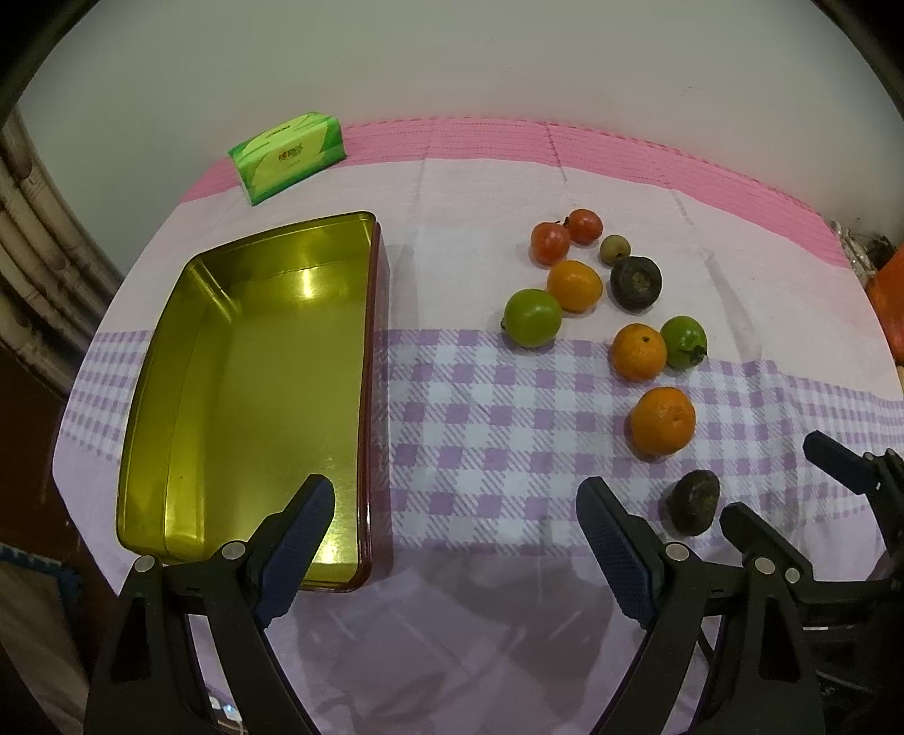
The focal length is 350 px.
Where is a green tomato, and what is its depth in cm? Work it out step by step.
Position in the image: (531, 320)
Endpoints: (506, 305), (557, 331)
Apparent span = sqrt((557 - 506)^2 + (331 - 305)^2) = 57 px
Real span ≈ 3.5 cm
Depth = focal length * real span / apparent span = 350 * 3.5 / 57 = 21.5 cm
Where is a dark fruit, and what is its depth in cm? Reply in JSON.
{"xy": [692, 504], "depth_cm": 14.6}
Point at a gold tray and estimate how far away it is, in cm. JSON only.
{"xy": [261, 386], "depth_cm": 21.4}
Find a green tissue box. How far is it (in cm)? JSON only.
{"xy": [281, 156], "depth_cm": 30.1}
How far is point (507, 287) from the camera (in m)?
0.244
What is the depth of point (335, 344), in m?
0.226
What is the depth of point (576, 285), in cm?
21.1
